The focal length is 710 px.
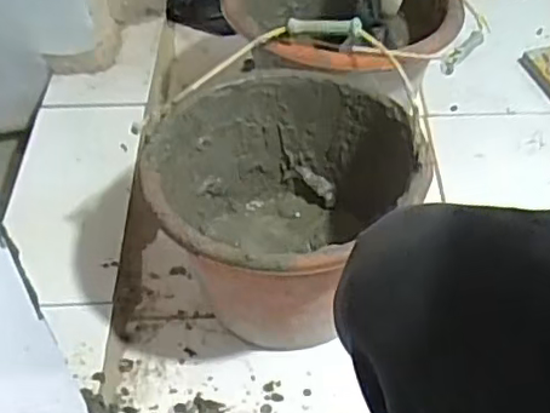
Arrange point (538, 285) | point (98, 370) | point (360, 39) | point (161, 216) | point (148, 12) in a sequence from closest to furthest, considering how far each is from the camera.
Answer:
point (538, 285)
point (161, 216)
point (98, 370)
point (360, 39)
point (148, 12)

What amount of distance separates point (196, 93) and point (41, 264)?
0.254m

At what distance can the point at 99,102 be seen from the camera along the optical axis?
104.3 cm

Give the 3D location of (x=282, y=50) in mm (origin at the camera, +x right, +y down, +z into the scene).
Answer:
(11, -172, 810)

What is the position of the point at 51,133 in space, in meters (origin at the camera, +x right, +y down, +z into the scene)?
(-0.299, -0.096, 1.006)

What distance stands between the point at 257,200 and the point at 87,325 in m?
0.235

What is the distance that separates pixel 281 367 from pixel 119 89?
0.516 m

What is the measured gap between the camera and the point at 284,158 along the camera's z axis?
2.732ft

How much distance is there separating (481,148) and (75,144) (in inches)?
22.08

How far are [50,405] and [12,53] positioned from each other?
0.582m

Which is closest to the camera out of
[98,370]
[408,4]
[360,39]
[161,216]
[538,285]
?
[538,285]

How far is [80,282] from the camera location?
2.603 ft

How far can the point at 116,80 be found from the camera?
3.506 ft

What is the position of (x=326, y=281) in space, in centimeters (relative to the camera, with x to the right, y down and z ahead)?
(4.8, 7.0, 65.2)

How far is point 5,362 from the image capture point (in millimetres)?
729

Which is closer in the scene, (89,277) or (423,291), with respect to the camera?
(423,291)

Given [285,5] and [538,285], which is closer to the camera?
[538,285]

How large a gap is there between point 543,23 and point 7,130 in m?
0.903

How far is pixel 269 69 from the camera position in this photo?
799mm

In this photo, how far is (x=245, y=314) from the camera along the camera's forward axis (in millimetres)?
694

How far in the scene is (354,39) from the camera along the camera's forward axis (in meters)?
0.793

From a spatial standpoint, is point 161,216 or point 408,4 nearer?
point 161,216

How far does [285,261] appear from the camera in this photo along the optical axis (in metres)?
0.584
